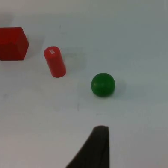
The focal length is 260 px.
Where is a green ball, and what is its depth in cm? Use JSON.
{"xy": [102, 84], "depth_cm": 45.5}
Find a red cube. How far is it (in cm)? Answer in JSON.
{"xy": [10, 43], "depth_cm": 50.7}
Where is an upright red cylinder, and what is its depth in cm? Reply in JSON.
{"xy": [55, 61], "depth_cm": 47.6}
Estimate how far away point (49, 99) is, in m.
0.477
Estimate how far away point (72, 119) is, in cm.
44.8
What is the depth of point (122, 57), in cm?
54.1
